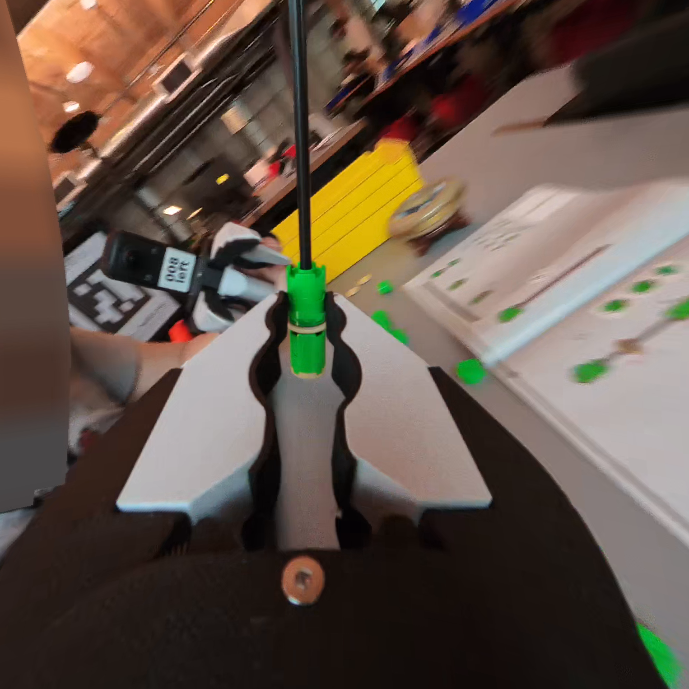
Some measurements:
How far is the booklet @ [580, 315] located from the long black rod @ [299, 104]? [cm]
=> About 23.7 cm.
How far is point [658, 568] located from point [104, 497]? [cm]
=> About 20.1 cm.
How far is point [472, 186] located from point [97, 289]? [cm]
=> About 82.5 cm.
